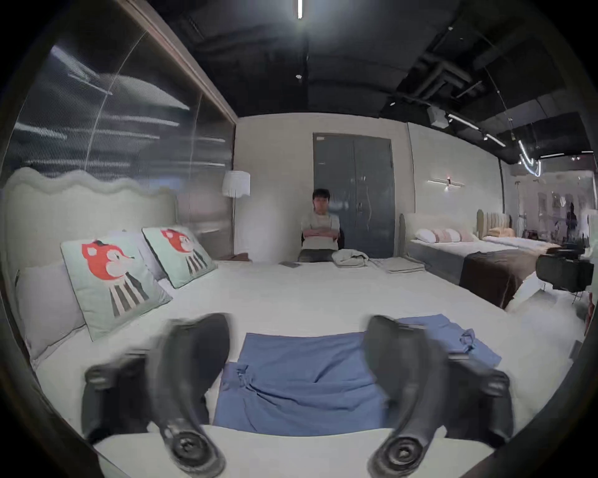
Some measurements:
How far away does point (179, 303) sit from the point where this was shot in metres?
Around 0.59 m
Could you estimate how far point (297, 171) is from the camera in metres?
Around 2.73 m
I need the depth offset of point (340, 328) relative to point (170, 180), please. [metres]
Around -0.80 m
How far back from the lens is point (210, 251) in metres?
Around 2.08 m
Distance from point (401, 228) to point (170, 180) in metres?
Around 3.30 m
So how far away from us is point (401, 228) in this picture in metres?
Around 2.74 m
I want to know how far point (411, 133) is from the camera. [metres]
Around 2.57 m
